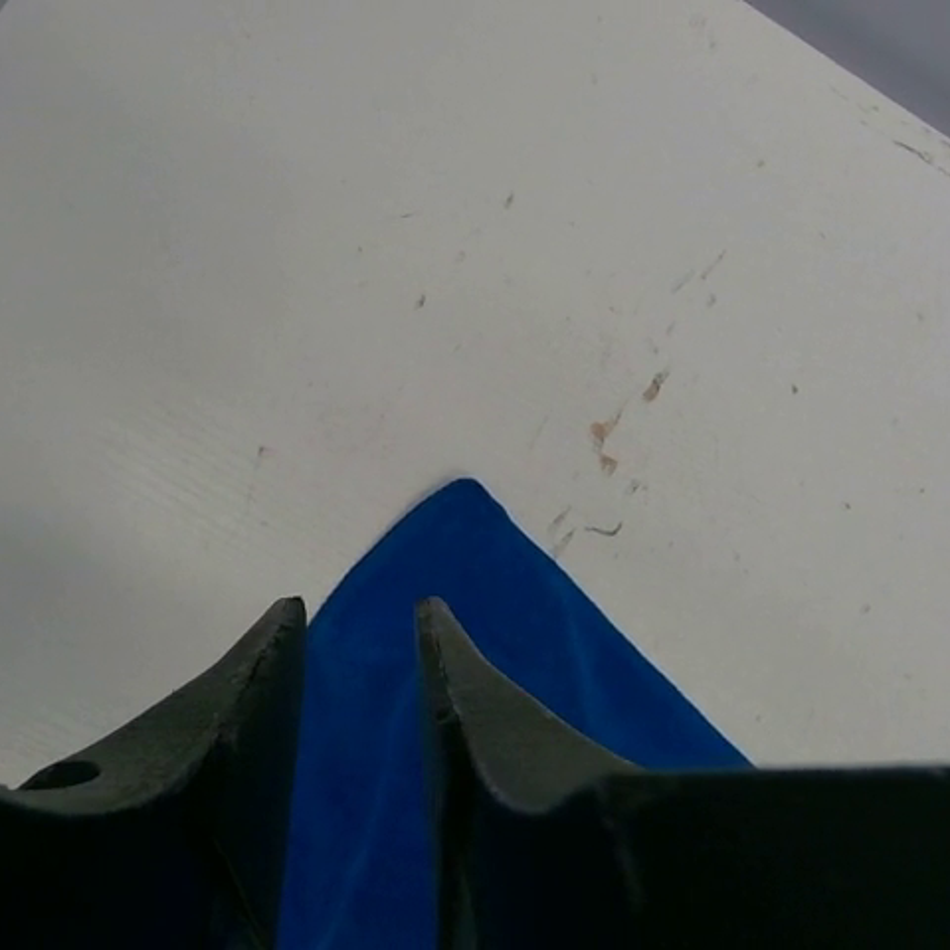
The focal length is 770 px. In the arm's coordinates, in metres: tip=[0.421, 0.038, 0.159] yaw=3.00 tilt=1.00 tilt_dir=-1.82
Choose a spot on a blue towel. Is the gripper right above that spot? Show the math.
Blue towel: pixel (359, 889)
Spot straight below the gripper: (310, 602)
Error right in the image ≈ 0.019 m
Error up in the image ≈ -0.102 m
Image right, in the arm's axes = (cos(yaw), sin(yaw)) = (cos(3.00), sin(3.00)) = (-0.990, 0.141)
Image up, in the arm's axes = (-sin(yaw), cos(yaw)) = (-0.141, -0.990)
Move = error right × image right + error up × image up = 0.019 × (-0.990, 0.141) + (-0.102) × (-0.141, -0.990) = (-0.004, 0.104) m
Goal = tip + move = (0.421, 0.038) + (-0.004, 0.104) = (0.417, 0.142) m
Distance to move = √((-0.004)² + 0.104²) = 0.104 m
Lined up (within 0.02 m)? 0.104 ≥ 0.02, so no
